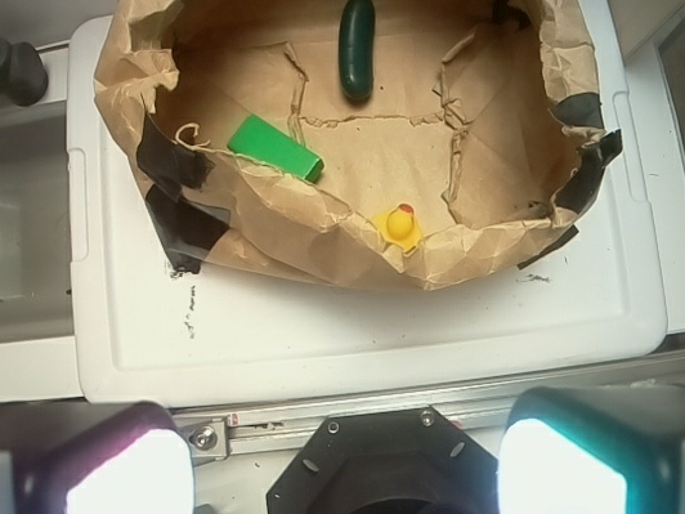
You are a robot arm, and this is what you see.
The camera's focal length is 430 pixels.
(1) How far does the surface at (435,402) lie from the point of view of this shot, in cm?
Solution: 28.3 centimetres
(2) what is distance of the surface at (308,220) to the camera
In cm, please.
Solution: 18.0 centimetres
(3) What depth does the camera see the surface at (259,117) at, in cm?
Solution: 29.3 centimetres
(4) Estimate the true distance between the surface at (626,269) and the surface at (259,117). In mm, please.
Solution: 278 millimetres
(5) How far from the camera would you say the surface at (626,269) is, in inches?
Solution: 11.6 inches
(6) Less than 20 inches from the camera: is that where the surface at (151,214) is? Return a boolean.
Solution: True
